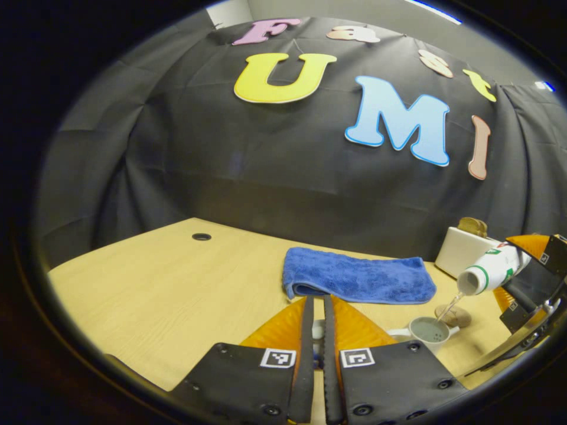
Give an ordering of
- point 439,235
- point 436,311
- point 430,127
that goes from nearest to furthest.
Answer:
point 436,311 < point 430,127 < point 439,235

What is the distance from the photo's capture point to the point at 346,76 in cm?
53.9

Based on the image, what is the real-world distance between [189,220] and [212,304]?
1.950ft

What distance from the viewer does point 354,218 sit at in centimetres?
64.7

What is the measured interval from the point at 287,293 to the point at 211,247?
0.306 meters

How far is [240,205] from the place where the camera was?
72.2 cm

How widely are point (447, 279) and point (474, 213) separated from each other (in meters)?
0.404

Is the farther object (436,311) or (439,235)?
(439,235)

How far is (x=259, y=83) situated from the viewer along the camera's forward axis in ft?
1.869

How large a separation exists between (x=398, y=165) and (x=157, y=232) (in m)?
0.874

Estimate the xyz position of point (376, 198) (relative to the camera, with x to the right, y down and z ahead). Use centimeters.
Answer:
(32.3, -5.8, 61.3)

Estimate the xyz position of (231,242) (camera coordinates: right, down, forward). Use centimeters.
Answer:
(-16.8, 10.7, 58.9)

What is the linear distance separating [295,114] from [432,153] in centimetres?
54.2

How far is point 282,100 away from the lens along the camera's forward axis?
0.581 meters

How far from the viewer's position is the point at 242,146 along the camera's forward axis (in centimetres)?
65.8

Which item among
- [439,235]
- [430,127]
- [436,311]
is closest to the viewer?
[436,311]

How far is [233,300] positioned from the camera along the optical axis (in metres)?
0.290

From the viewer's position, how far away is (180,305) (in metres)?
0.239

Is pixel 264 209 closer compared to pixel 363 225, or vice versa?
pixel 363 225

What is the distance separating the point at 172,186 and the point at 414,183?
99.6 centimetres

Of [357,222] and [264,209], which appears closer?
[357,222]

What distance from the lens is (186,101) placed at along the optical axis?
622mm

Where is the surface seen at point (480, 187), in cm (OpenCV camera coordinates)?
(85.3, -14.1, 48.8)
